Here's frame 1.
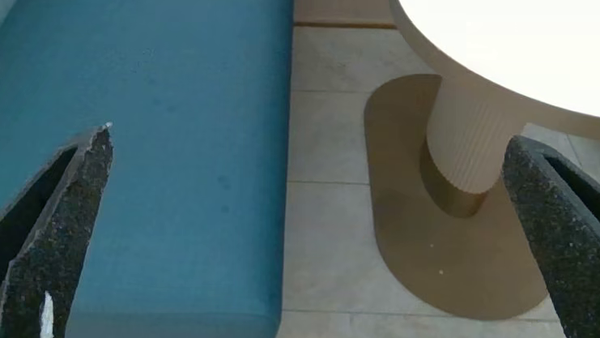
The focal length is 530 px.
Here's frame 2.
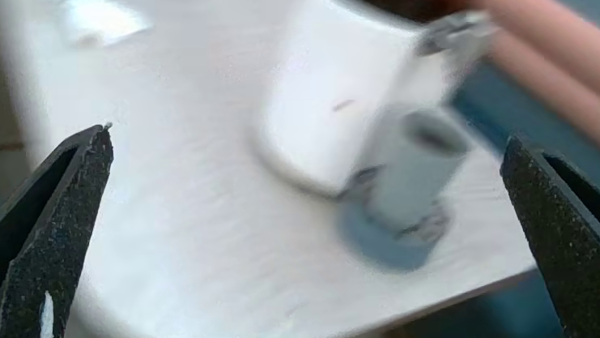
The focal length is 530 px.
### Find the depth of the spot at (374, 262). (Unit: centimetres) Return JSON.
{"result_cm": 60.3}

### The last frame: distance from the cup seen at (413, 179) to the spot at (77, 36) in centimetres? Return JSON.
{"result_cm": 59.5}

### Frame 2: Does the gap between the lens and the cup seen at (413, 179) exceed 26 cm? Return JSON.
{"result": true}

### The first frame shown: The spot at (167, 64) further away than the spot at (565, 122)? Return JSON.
{"result": true}

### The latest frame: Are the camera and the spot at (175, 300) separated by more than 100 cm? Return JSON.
{"result": false}

